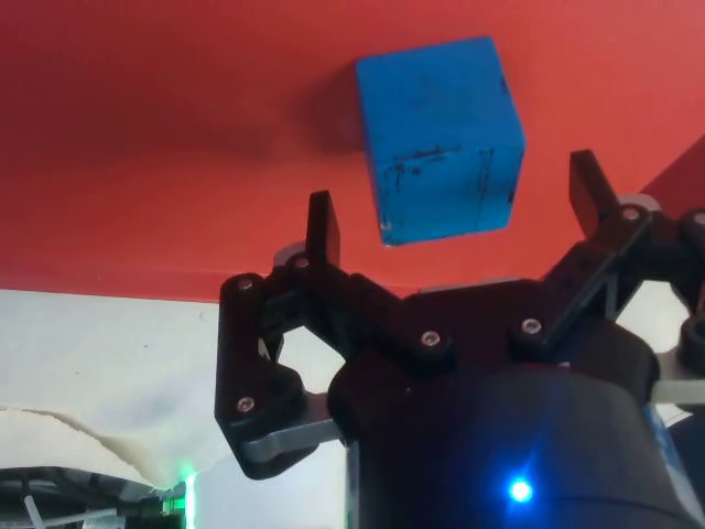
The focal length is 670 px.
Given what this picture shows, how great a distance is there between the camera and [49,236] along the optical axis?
0.301 meters

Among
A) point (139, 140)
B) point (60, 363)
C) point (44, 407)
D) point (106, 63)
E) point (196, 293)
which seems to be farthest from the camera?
point (44, 407)

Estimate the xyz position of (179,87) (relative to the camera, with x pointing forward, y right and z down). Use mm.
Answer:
(239, -62, -67)

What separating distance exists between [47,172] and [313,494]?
0.297 meters

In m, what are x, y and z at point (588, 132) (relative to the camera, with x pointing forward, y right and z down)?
(0.293, 0.102, -0.062)

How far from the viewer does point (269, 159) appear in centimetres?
27.8

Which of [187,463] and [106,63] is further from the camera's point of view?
[187,463]

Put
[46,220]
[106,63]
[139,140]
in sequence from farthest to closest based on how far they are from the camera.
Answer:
[46,220]
[139,140]
[106,63]

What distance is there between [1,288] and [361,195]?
0.170 meters

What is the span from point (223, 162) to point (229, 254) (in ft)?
0.222

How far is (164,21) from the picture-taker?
216 millimetres

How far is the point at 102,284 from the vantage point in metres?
0.324

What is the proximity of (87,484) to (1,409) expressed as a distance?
15.7 cm

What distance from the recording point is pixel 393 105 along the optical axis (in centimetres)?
22.0

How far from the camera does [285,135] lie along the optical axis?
0.877ft

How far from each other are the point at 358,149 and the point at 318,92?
0.037 m

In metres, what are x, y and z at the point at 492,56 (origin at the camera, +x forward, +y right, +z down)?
(0.226, 0.046, -0.074)

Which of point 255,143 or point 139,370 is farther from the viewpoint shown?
point 139,370

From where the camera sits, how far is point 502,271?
0.387 metres

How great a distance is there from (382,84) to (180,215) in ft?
0.398

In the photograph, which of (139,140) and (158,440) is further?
(158,440)

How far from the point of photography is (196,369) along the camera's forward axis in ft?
1.435

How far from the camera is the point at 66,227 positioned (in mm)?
297
